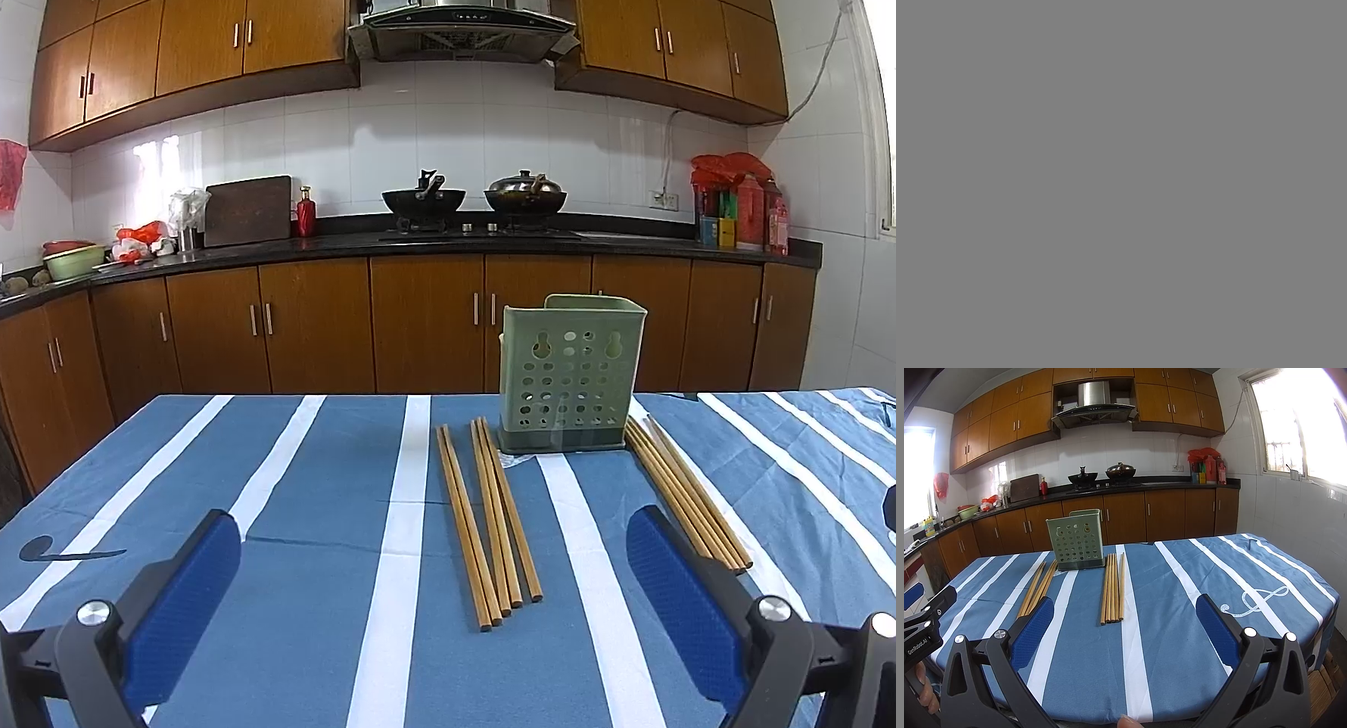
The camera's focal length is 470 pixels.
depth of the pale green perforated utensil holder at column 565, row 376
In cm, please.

41.2

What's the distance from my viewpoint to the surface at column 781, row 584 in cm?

23.5

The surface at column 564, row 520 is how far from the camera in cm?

33.1

